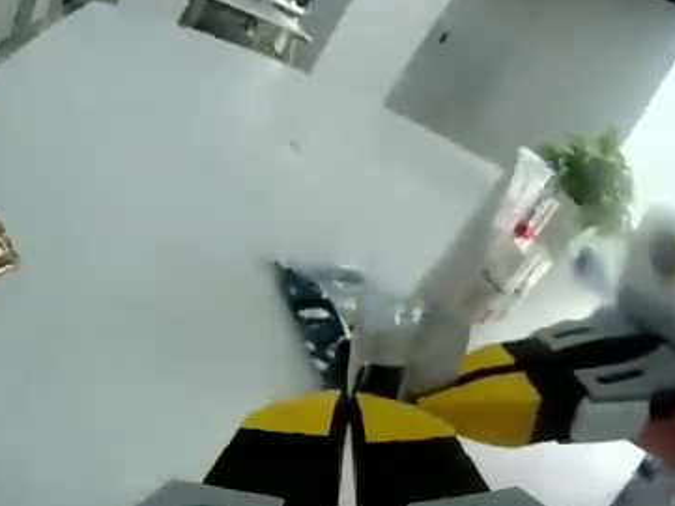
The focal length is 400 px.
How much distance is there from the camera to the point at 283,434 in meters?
0.08

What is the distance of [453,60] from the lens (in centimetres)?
302.5

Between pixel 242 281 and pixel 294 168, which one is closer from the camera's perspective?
pixel 242 281

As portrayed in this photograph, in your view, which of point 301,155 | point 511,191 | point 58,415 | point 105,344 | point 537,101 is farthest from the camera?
point 537,101

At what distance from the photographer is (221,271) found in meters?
0.29

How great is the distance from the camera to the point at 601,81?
6.611 feet

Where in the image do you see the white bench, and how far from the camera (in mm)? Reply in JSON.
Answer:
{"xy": [90, 211], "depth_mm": 260}

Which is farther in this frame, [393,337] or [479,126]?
[479,126]

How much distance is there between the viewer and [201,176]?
1.232 feet

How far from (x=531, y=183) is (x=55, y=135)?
0.43 meters

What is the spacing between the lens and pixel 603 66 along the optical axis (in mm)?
1991

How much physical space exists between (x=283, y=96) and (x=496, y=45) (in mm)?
2752

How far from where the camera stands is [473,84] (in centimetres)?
284.9

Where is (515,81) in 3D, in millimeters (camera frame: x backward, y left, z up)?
(-2557, -1340, 1271)

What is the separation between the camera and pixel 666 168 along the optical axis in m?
1.71

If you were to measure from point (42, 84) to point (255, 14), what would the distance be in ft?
6.73

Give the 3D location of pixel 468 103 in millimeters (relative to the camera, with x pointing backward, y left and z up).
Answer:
(-2892, -1053, 1187)

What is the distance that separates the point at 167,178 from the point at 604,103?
266.7cm
